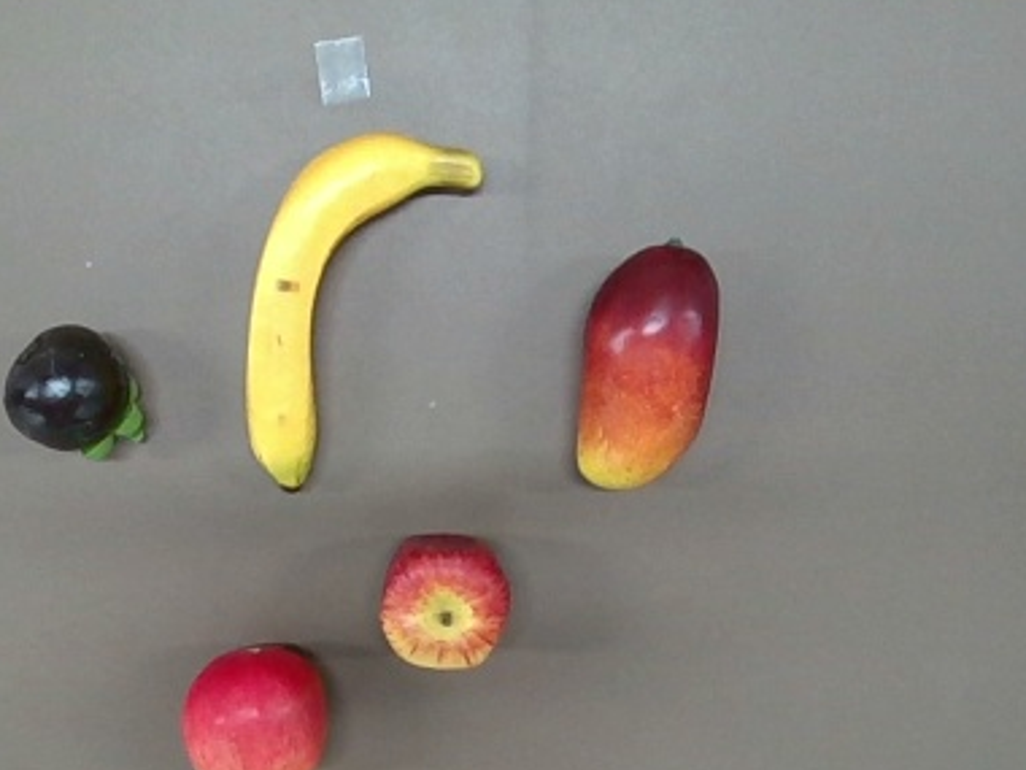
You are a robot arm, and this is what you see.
Prompt: Compared to the apple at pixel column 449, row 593, which way vertically is the banana in the image, down or up?
Response: Up.

Prompt: Is the apple too wide for the jaws at an opening of 0.1 m? Yes or no?
Response: No.

